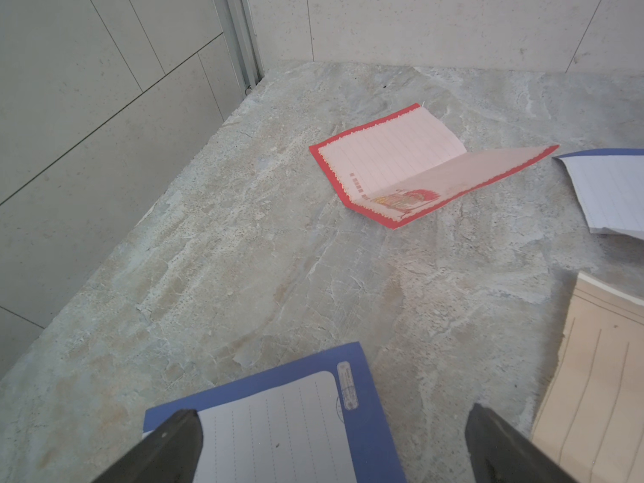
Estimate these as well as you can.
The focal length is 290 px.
**What depth does the camera see the red-edged sheet @ (389, 164) at, in mm? A rough figure will do.**
251 mm

**Does the point at (642, 398) or the point at (437, 109) sit farther from the camera?**
the point at (437, 109)

**the depth at the point at (152, 473), in mm? A rough figure will do.**
69 mm

**Depth difference? the point at (480, 103) vs. the point at (369, 292). (Unit: mm) A rough figure will do.**
108 mm

**Any idea how far the point at (437, 109) is from the red-edged sheet @ (389, 164), in mm? A rough figure will do.**
95 mm

**What's the depth of the point at (155, 352) in this frame, in mm? A rough figure will do.**
176 mm

